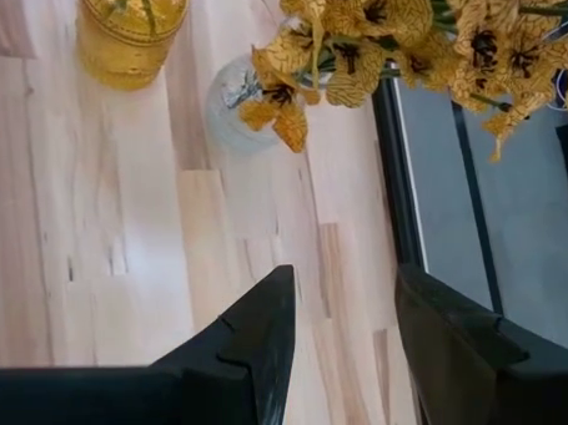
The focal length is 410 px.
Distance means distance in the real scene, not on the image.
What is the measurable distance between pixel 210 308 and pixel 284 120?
0.25m

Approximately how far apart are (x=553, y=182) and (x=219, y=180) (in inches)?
95.68

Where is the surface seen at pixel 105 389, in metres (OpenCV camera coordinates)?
(-0.015, 0.015, 0.035)

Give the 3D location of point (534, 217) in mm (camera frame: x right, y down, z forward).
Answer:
(1331, 27, 2050)

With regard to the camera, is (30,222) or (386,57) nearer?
(386,57)

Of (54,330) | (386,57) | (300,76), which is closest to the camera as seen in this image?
(300,76)

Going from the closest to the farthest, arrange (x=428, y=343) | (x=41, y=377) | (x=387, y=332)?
(x=41, y=377)
(x=428, y=343)
(x=387, y=332)

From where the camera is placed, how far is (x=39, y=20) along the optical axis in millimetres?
311

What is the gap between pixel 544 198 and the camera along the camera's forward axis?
212.2 centimetres

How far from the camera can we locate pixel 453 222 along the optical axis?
69.24 inches

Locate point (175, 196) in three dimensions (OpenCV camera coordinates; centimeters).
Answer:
(-8.9, -1.3, 33.7)

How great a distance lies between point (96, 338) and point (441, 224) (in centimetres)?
164.2

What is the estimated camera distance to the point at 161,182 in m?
0.33

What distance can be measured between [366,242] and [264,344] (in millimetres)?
370

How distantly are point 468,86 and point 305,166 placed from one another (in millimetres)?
281

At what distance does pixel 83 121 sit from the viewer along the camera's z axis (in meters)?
0.31

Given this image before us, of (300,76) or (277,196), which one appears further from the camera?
(277,196)

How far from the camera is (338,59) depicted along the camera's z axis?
14.3 cm

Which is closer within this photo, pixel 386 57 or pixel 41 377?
pixel 41 377

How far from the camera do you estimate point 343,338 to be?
1.283ft

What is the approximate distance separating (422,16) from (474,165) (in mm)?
1985

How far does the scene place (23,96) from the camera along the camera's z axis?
0.30 meters

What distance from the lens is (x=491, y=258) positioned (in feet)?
6.01
